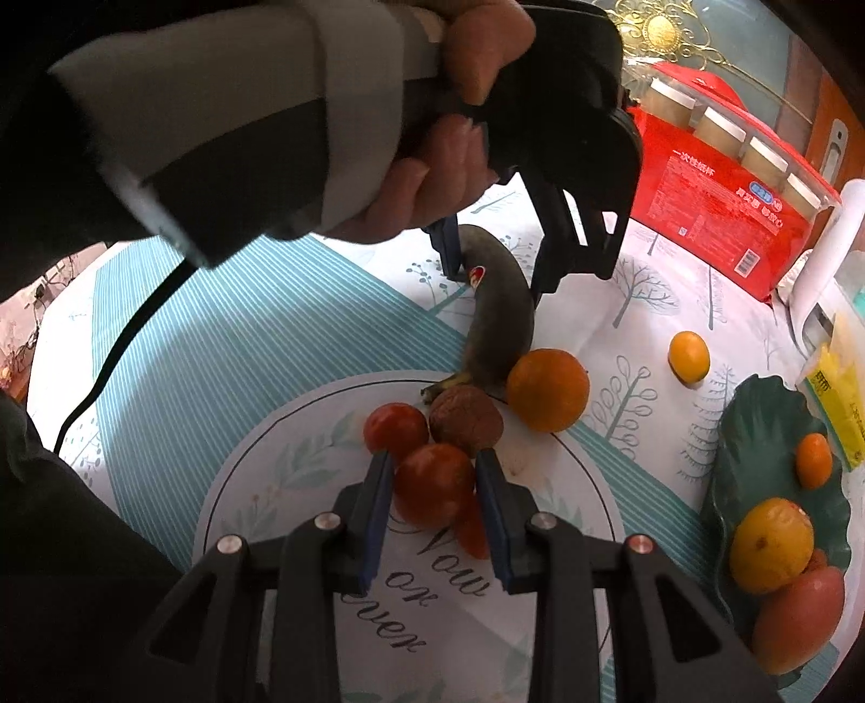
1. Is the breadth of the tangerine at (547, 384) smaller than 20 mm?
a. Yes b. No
b
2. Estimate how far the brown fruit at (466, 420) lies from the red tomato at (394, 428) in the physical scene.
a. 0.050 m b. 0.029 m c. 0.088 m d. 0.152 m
b
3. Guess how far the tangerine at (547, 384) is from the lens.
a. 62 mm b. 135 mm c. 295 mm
b
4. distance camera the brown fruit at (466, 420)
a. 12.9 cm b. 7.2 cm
a
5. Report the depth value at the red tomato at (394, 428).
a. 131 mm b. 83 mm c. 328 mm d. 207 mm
a
